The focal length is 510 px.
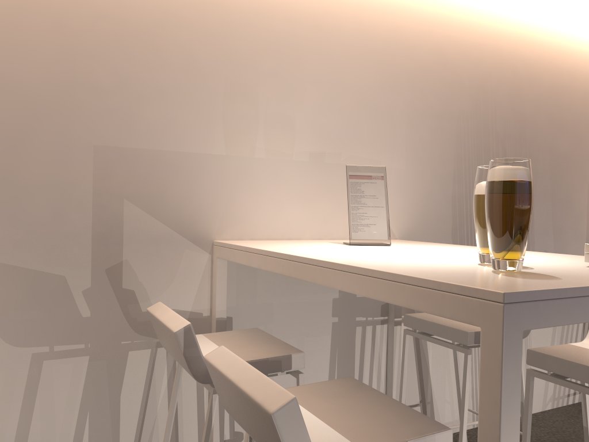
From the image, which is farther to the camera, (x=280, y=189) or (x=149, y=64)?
(x=280, y=189)

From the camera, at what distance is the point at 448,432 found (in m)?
1.11

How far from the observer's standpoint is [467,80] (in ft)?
9.35

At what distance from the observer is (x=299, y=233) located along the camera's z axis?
238 centimetres

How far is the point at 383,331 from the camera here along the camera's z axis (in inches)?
103

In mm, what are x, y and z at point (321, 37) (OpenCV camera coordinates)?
(129, -867, 2406)

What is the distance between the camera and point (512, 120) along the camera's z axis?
3028mm

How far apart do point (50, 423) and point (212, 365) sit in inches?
42.8

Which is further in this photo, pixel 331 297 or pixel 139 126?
pixel 331 297

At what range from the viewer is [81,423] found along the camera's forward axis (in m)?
1.95

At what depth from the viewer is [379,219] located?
6.86 feet

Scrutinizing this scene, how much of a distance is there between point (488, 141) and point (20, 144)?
2.38 m

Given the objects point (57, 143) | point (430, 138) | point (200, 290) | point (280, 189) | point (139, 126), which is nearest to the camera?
point (57, 143)

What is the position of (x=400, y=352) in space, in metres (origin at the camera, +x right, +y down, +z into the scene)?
(0.54, 0.67, 2.61)

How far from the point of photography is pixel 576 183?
10.9 ft

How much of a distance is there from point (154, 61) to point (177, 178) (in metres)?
0.47

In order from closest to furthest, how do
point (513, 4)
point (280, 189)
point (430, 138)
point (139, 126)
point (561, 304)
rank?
point (561, 304) → point (139, 126) → point (280, 189) → point (430, 138) → point (513, 4)

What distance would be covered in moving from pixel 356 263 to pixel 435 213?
62.7 inches

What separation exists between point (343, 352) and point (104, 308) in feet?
3.77

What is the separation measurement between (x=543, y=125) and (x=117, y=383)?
110 inches

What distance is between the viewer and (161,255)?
6.83 feet

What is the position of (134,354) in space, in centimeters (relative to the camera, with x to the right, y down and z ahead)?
(-64, 53, 204)

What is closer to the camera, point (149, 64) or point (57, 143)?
point (57, 143)
